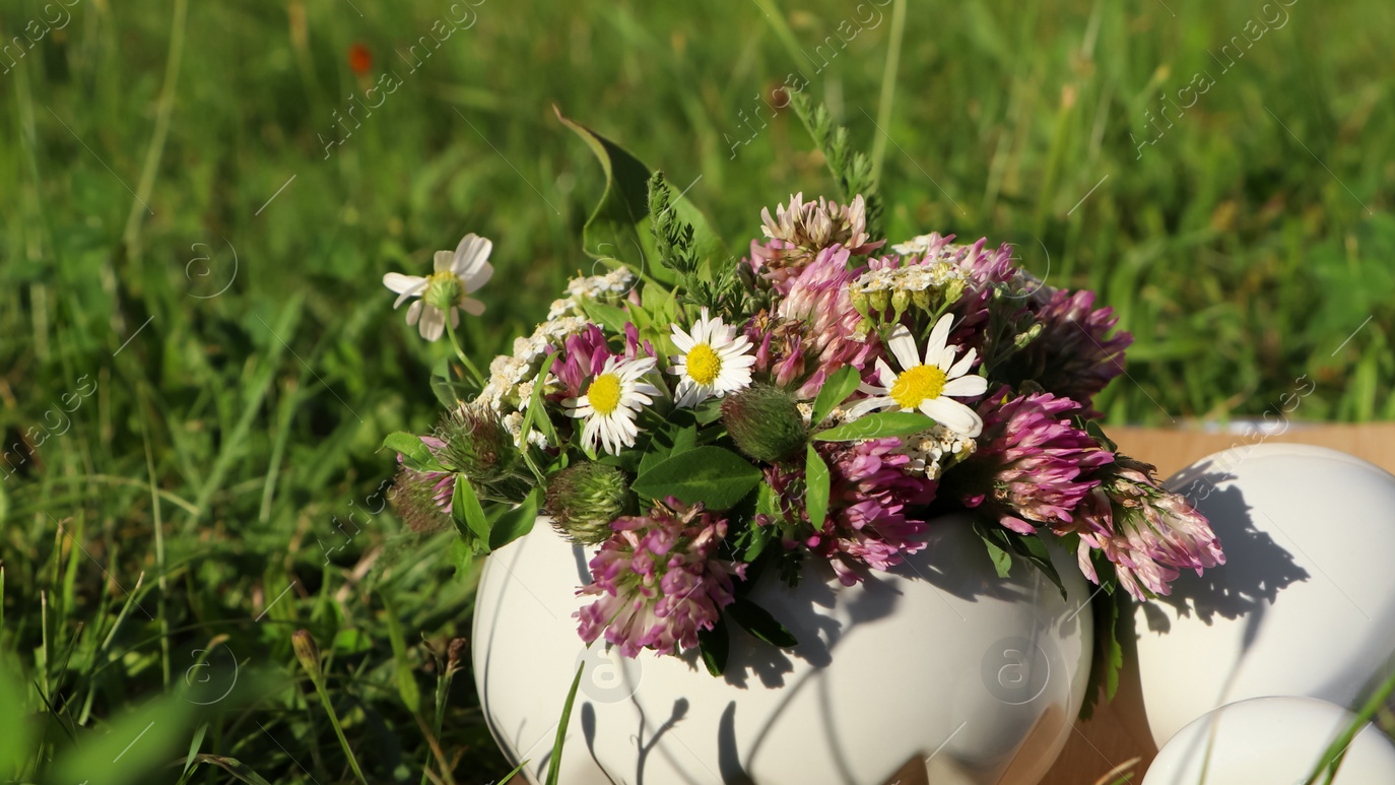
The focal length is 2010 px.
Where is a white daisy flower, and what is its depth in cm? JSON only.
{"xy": [928, 381], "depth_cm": 35.1}
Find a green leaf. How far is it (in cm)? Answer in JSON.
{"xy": [614, 199], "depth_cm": 40.6}
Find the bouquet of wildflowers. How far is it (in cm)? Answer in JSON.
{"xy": [782, 416], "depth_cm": 34.3}
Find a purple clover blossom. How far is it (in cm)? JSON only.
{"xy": [658, 583], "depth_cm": 33.9}
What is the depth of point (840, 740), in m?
0.355
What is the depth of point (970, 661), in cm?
35.8
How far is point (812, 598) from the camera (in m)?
0.353
